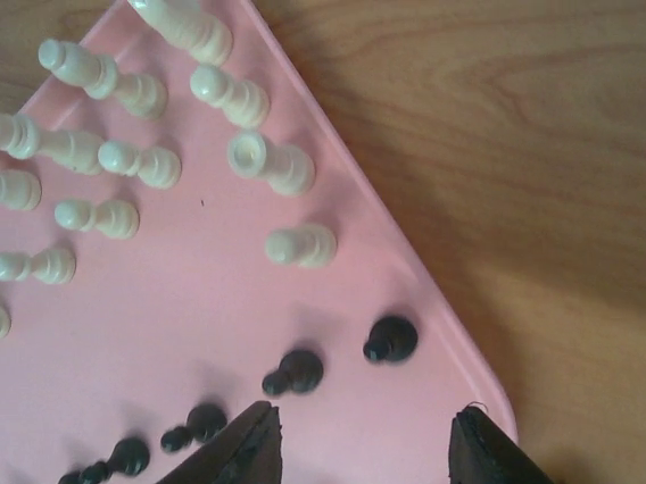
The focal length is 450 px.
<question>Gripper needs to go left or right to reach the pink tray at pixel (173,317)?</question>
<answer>left</answer>
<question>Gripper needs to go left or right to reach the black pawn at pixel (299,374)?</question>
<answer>left</answer>
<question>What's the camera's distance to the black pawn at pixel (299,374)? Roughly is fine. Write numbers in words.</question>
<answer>fifteen centimetres</answer>
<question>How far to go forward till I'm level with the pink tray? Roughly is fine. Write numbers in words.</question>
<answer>eight centimetres</answer>
